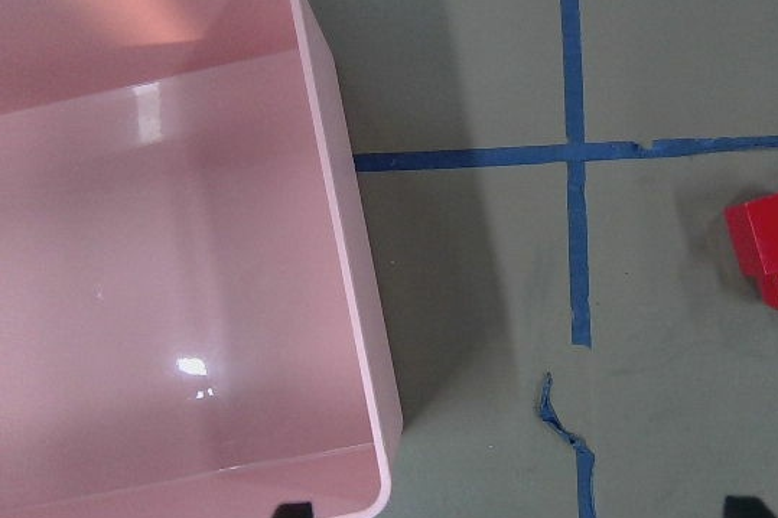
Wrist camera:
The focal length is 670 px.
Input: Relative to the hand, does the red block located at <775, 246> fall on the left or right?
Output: Right
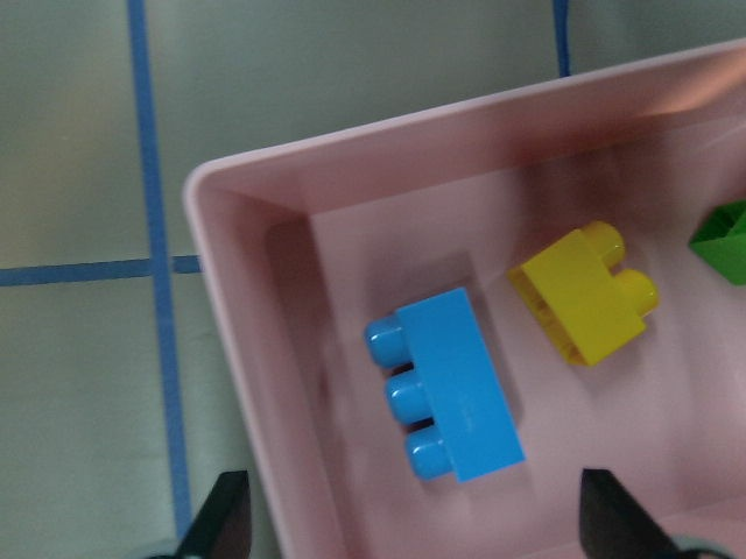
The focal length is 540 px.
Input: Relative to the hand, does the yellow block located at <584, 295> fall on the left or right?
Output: Right
